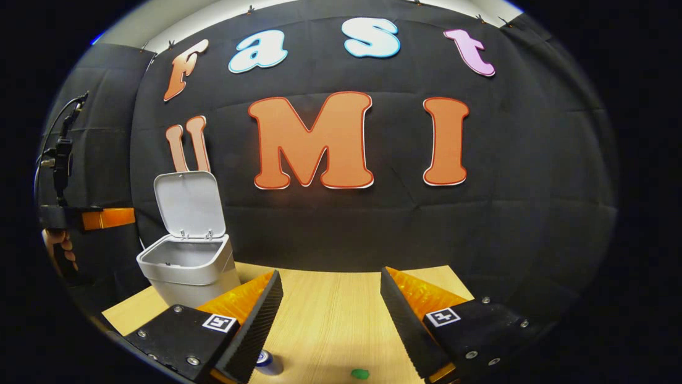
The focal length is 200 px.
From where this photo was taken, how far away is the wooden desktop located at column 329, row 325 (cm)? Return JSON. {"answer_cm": 38.8}
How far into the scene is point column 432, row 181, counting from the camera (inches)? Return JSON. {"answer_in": 21.8}
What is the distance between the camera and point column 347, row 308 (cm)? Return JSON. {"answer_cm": 46.1}
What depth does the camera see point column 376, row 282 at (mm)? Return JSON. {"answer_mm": 584}
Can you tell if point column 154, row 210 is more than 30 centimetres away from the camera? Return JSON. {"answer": true}
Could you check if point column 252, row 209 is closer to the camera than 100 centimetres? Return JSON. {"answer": true}
